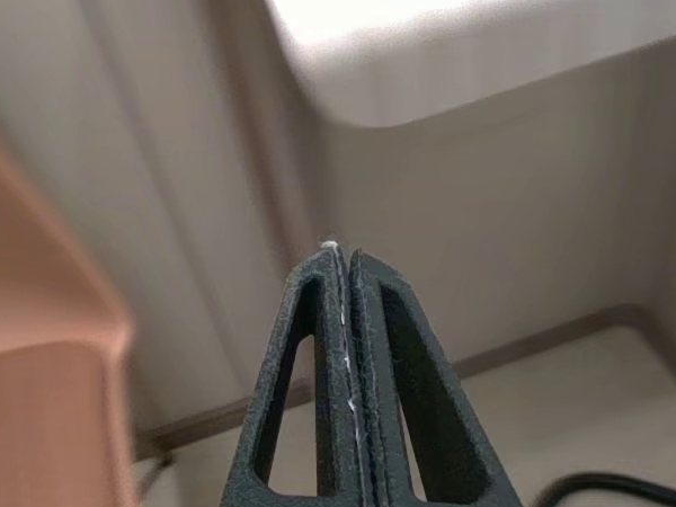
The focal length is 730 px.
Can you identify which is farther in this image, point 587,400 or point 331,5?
point 587,400

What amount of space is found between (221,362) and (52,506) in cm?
59.3

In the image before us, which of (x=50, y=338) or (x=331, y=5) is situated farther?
(x=50, y=338)

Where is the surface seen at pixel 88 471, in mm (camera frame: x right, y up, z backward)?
(-173, -151, -484)

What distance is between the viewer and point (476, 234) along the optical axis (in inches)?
36.39

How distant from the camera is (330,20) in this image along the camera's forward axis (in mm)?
284

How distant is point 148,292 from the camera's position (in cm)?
91.4

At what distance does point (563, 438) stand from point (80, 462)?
71.9cm

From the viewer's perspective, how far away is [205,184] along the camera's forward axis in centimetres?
83.0

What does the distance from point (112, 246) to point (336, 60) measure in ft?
2.041

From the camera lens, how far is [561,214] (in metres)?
0.949

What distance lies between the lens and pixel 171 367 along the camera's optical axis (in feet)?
3.379

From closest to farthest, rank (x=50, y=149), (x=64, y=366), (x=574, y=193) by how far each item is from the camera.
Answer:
(x=64, y=366) < (x=50, y=149) < (x=574, y=193)

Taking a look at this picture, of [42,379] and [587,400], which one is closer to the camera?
[42,379]

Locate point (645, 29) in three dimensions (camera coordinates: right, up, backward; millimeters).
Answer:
(129, 94, -327)

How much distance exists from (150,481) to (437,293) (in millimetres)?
532

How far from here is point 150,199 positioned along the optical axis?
2.688 ft

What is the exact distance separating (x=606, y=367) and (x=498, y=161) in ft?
1.305

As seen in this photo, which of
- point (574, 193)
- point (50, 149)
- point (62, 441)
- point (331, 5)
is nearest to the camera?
point (331, 5)

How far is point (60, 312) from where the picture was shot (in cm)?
63.3

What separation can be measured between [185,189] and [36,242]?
0.251 meters

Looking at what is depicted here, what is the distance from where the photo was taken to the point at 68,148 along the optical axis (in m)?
0.741

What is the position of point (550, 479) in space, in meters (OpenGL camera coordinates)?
(0.279, -0.301, -0.974)
